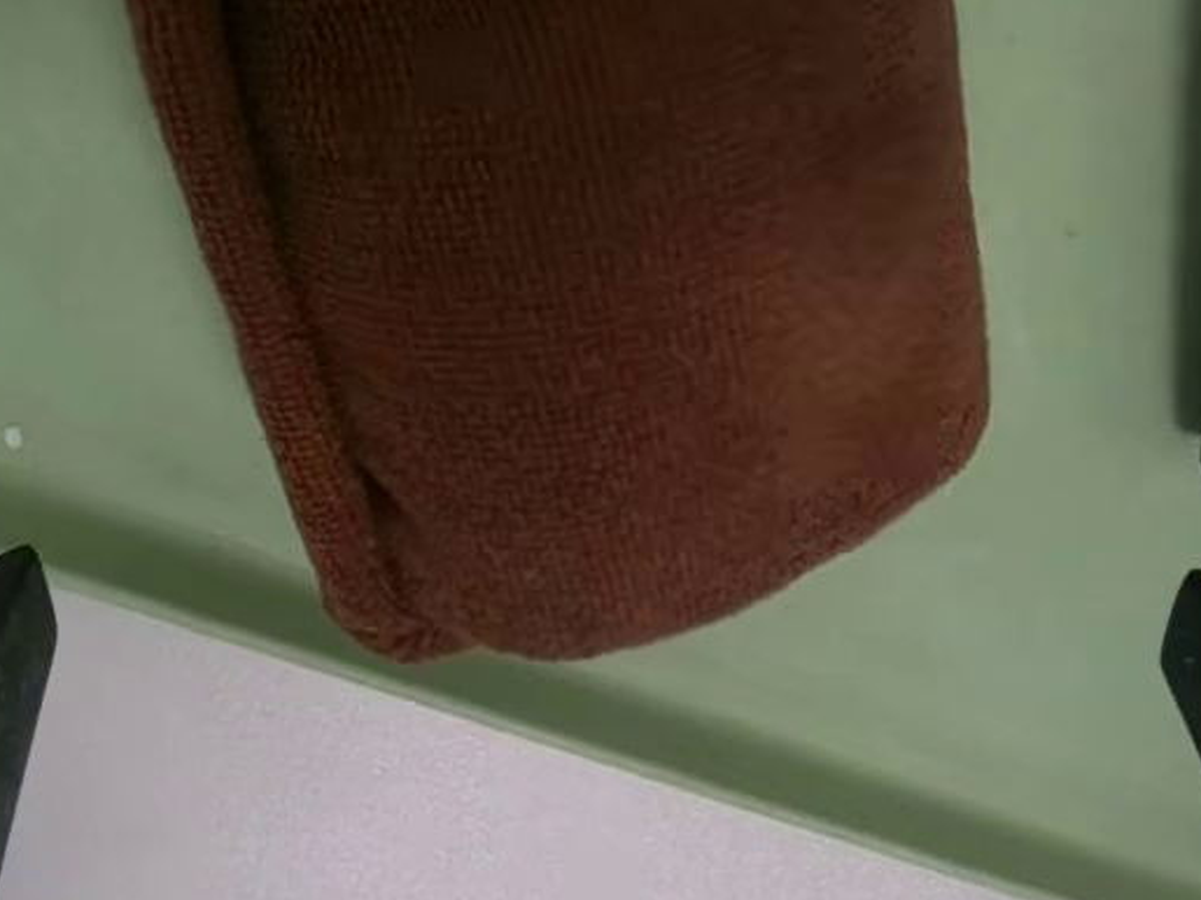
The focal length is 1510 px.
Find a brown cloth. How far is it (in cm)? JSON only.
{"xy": [546, 43], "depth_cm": 12.5}
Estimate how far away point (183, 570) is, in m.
0.21
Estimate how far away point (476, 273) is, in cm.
13.8
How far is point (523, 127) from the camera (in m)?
0.13
